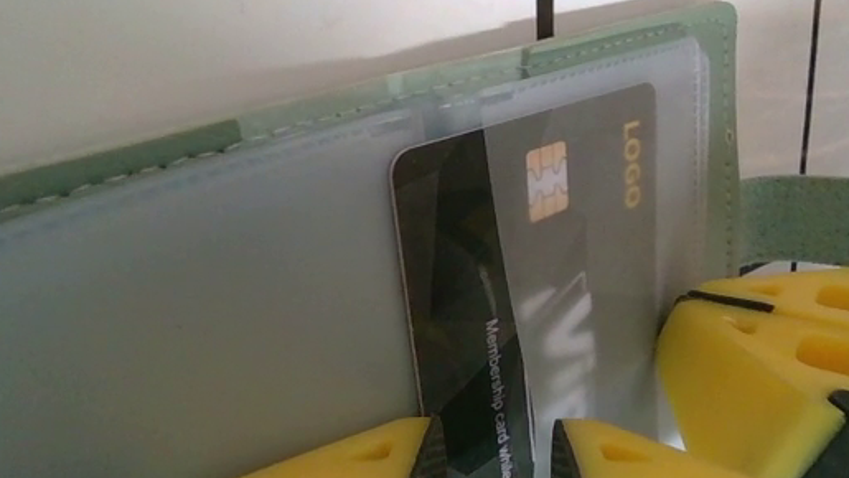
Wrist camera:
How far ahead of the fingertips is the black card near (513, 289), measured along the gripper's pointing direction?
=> Looks like 1.6 cm.
